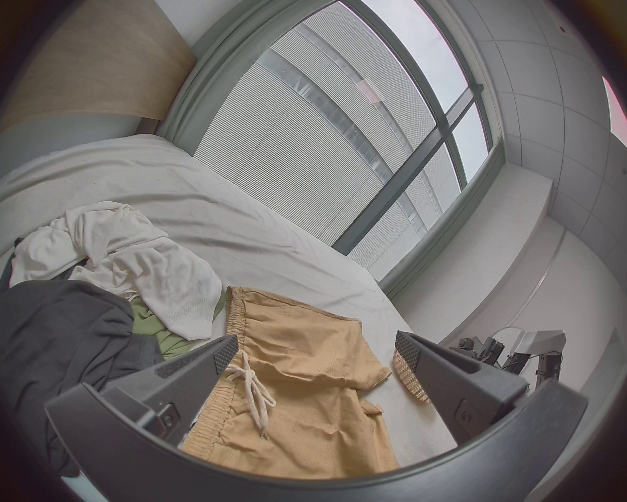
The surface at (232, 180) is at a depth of 38 inches.
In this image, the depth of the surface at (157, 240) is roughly 8 inches.
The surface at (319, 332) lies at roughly 15 inches from the camera.
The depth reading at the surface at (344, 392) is 10 inches.
